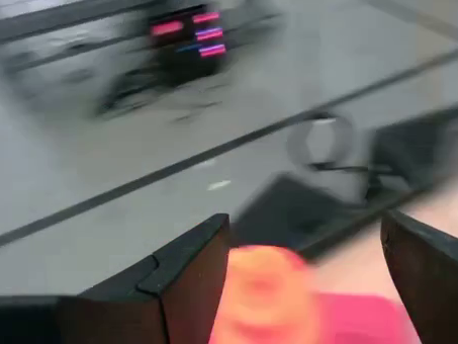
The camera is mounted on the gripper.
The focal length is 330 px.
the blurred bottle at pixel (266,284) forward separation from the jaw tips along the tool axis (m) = 0.042
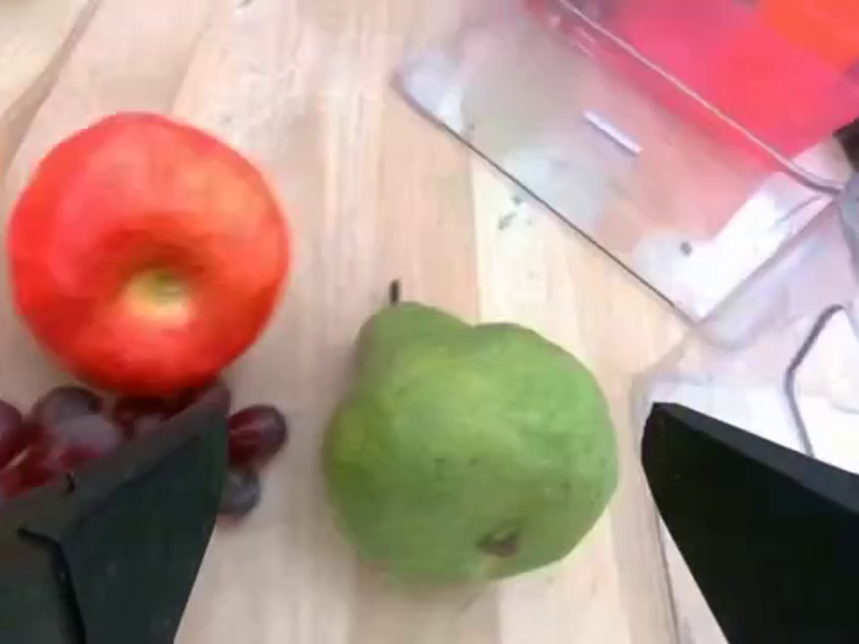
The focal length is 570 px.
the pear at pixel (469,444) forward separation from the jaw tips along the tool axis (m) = 0.016
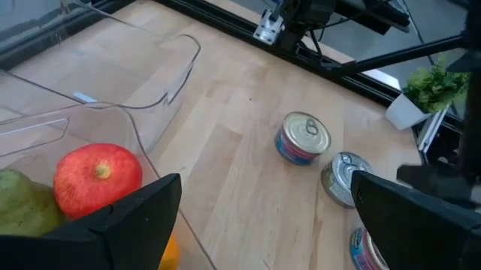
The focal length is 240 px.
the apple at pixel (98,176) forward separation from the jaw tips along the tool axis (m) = 0.090
